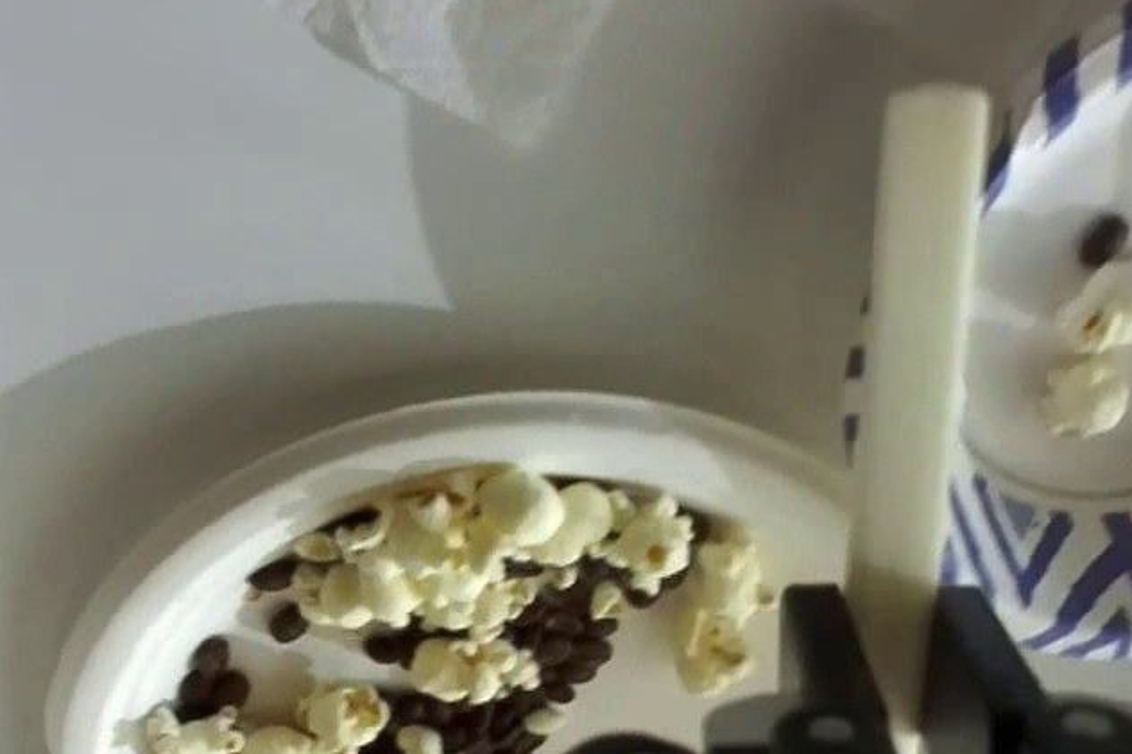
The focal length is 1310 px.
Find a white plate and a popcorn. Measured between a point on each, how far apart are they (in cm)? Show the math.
White plate: at (617, 437), depth ≈ 26.4 cm
Popcorn: at (187, 747), depth ≈ 29.8 cm
Offset in the image plane ≈ 12.0 cm
Depth offset = 29.8 - 26.4 = 3.4 cm
Straight-line distance = √(offset in the image plane² + depth offset²) = √(12.0² + 3.4²) = 12.5 cm
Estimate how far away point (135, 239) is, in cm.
24.8
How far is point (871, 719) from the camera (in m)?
0.131
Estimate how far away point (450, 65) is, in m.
0.235
